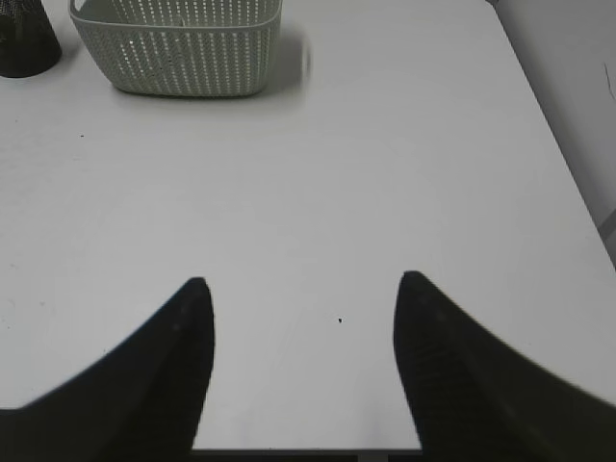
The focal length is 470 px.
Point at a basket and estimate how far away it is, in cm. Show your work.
Pixel: (155, 47)
Opposite edges: (88, 48), (275, 48)
Size in pixels = 275 - 88 = 187 px
True size ≈ 18.6 cm
Depth = focal length · true size / size in pixels = 470 · 18.6 / 187 = 46.7 cm
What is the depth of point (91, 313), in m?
0.362
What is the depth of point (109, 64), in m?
0.483
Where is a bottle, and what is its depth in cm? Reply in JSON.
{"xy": [31, 48], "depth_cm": 51.8}
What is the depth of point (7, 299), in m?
0.368
